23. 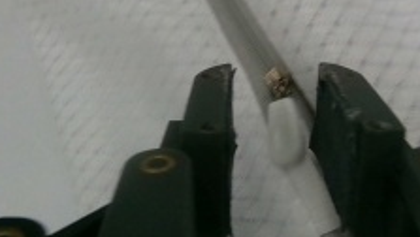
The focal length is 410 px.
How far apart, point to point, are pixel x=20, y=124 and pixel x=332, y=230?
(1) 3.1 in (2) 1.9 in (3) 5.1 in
3
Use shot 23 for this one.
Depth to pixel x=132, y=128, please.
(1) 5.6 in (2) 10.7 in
1
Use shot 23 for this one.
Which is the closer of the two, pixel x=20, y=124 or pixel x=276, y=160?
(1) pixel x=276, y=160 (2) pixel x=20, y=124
1
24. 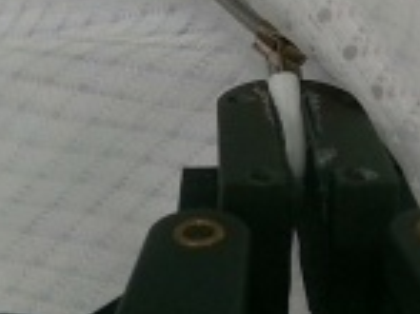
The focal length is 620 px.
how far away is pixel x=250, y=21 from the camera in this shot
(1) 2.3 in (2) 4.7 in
2
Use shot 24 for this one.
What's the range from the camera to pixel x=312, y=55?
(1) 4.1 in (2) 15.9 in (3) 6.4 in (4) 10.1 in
1
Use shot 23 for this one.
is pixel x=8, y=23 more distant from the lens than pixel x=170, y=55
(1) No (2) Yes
2
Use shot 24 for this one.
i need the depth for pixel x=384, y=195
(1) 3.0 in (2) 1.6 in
1
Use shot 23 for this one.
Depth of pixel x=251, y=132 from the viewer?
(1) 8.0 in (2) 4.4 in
2
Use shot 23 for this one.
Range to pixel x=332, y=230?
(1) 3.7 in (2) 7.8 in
1
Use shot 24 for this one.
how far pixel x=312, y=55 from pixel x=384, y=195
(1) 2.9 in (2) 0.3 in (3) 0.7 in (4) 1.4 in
4
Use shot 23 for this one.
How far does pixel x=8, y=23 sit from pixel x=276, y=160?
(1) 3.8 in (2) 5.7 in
2
